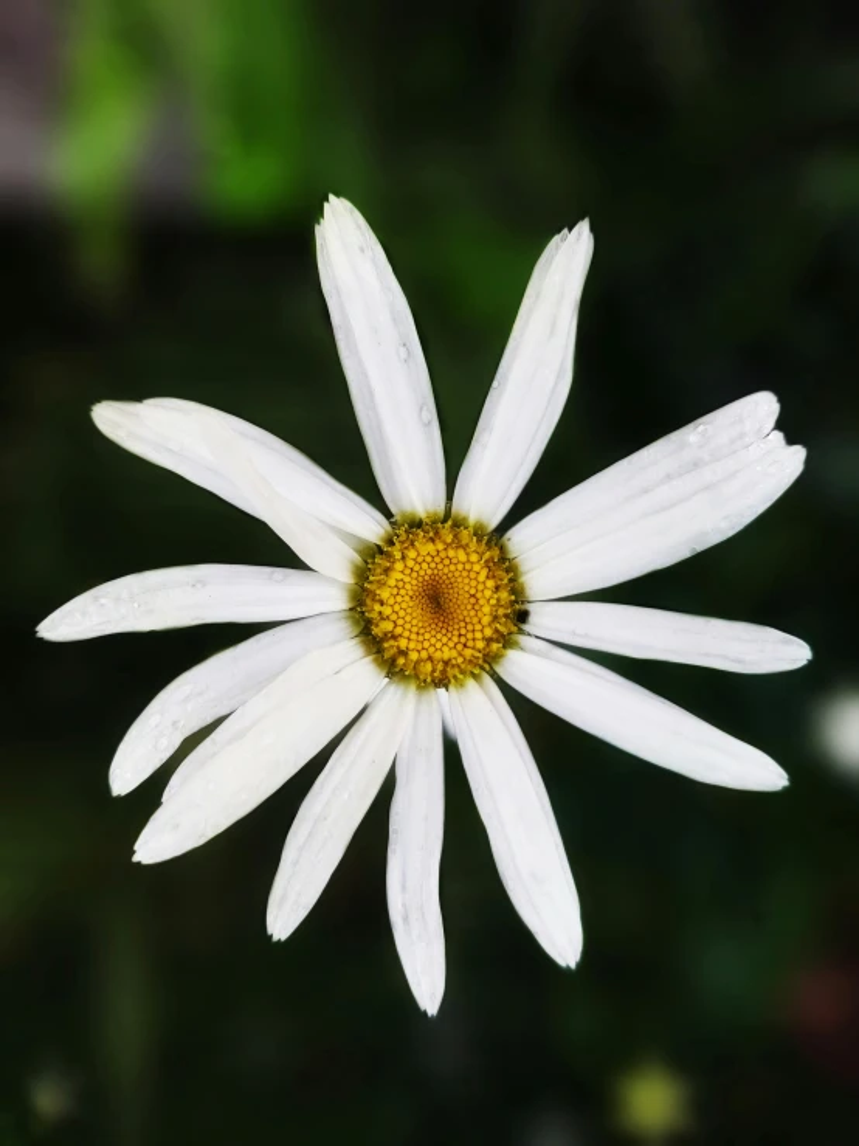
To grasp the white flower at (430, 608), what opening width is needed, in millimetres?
53 mm
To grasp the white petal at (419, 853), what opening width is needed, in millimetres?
4 mm
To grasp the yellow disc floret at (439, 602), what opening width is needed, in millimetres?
12 mm
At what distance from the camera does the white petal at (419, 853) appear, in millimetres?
120 mm
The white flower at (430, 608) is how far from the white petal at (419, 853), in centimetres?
1.7 cm
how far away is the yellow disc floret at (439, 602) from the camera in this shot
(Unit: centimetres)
12.4 cm
